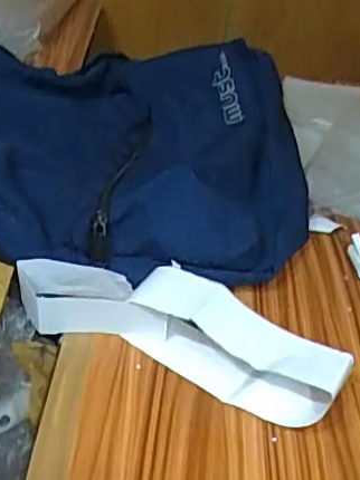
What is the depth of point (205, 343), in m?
0.496
